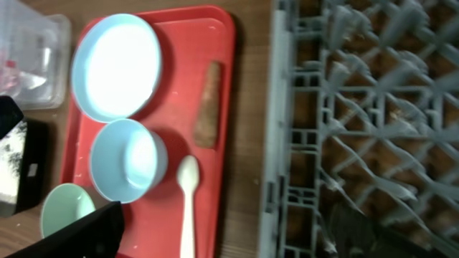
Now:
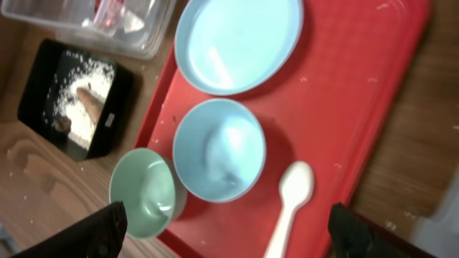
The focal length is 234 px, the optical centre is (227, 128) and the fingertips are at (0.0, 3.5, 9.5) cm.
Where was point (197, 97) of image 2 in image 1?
[104, 128]
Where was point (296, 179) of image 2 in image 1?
[187, 170]
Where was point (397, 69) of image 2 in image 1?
[226, 68]
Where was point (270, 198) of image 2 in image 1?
[174, 192]
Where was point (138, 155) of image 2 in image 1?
[64, 190]
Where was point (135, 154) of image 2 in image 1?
[59, 190]
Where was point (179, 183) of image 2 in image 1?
[105, 202]
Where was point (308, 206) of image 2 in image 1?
[200, 187]
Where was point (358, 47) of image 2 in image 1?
[204, 59]
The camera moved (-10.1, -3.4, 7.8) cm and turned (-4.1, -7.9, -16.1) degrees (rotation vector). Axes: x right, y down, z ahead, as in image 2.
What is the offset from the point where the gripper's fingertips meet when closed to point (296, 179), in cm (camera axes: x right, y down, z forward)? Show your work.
In image 1: (187, 170)
Lens distortion: small
With the camera's turn undone = (187, 170) rotated by (4.1, 7.9, 16.1) degrees = (212, 145)
Shift in x = 212 - 296 = -84 px
Pixels from centre = 212 - 227 = -15 px
Depth = (focal length * move right - pixels from centre * move ahead) / shift = (234 * (-10.1) - (-15) * 7.8) / (-84) = (-2363.4 - (-117)) / (-84) = -2246.4 / (-84) = 26.7 cm
Right of the camera ≈ 8.0 cm
Down from the camera ≈ 5.9 cm
From the fingertips = (right, down, depth) - fingertips = (8.0, 5.9, 26.7) - (0.0, 3.5, 9.5) = (8.0, 2.4, 17.2) cm
Between the fingers? no
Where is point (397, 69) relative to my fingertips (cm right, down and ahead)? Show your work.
In image 1: (226, 68)
Lens distortion: small
With the camera's turn undone = (226, 68) rotated by (4.1, 7.9, 16.1) degrees = (278, 56)
Shift in x = 278 - 397 = -119 px
Pixels from centre = 278 - 227 = 51 px
Depth = (focal length * move right - pixels from centre * move ahead) / shift = (234 * (-10.1) - 51 * 7.8) / (-119) = (-2363.4 - 397.8) / (-119) = -2761.2 / (-119) = 23.2 cm
Right of the camera ≈ 17.2 cm
Down from the camera ≈ -6.0 cm
From the fingertips = (right, down, depth) - fingertips = (17.2, -6.0, 23.2) - (0.0, 3.5, 9.5) = (17.2, -9.5, 13.7) cm
Between the fingers? no
